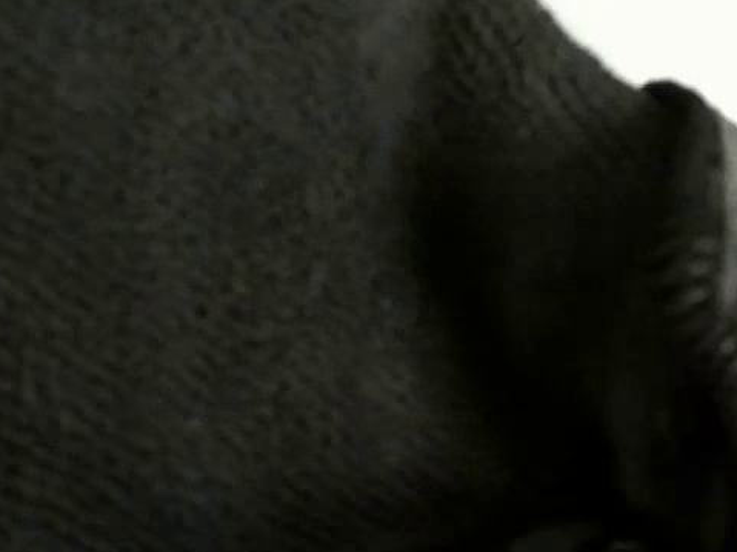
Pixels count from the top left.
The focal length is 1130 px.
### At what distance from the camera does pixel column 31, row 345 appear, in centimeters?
13.1 centimeters

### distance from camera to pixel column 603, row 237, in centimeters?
14.1 centimeters

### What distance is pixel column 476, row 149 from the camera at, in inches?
5.8 inches

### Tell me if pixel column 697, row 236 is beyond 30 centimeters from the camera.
no

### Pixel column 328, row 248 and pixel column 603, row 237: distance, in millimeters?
35 millimeters

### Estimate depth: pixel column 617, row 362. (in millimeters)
140 millimeters

